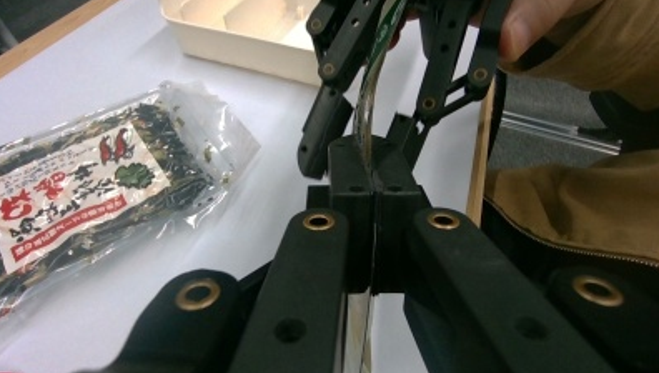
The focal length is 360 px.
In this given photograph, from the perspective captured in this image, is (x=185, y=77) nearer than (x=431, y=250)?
No

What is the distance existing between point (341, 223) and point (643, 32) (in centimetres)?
25.5

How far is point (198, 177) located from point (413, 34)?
0.337 meters

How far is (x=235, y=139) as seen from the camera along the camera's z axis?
315 millimetres

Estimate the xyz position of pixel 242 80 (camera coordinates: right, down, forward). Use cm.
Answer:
(-9.7, -11.8, 40.2)

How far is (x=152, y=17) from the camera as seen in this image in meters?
0.486

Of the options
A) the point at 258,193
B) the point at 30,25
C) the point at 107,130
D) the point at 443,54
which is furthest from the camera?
the point at 30,25

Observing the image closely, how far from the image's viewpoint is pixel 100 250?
0.259 metres

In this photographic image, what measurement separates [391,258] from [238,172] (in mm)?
233

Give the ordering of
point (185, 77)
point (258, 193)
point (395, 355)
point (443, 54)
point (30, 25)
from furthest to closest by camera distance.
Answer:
point (30, 25) → point (185, 77) → point (258, 193) → point (395, 355) → point (443, 54)

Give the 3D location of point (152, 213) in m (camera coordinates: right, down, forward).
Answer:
(-0.133, 0.021, 0.274)

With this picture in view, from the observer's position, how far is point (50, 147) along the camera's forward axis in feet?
1.047

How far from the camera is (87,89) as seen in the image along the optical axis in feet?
1.280

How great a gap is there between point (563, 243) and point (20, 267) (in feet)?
1.389

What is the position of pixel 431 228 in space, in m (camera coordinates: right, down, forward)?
(0.021, 0.009, 0.074)

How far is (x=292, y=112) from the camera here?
1.221ft

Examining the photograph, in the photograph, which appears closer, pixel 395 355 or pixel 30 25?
pixel 395 355

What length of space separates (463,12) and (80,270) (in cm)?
28.3

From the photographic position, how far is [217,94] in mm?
387

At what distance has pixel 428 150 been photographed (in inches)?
13.48

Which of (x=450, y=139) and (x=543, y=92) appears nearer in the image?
(x=450, y=139)

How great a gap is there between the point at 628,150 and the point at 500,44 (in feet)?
1.137

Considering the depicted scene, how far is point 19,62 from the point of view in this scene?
0.432 meters
